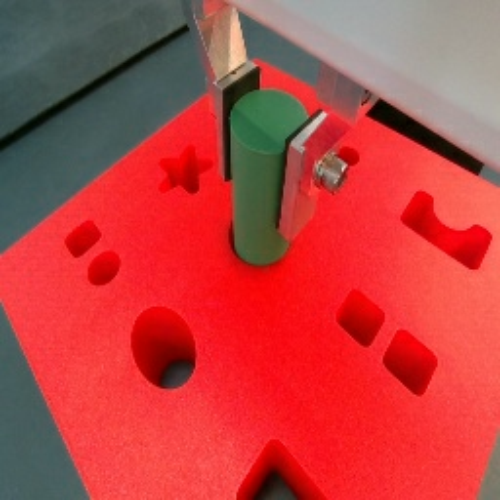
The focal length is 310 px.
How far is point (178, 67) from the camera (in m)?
0.371
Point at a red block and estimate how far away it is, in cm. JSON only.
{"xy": [233, 401], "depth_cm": 12.9}
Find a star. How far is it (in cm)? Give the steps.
Position in the image: (182, 170)
Endpoints: (163, 168), (209, 168)
Size in pixels = 209 − 163 = 46 px
Actual size ≈ 3.3 cm
Distance = focal length × actual size / size in pixels = 310 × 3.3 / 46 = 22.2 cm
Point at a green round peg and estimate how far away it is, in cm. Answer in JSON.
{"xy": [260, 180], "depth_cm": 12.3}
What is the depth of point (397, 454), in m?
0.116
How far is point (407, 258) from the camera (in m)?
0.157
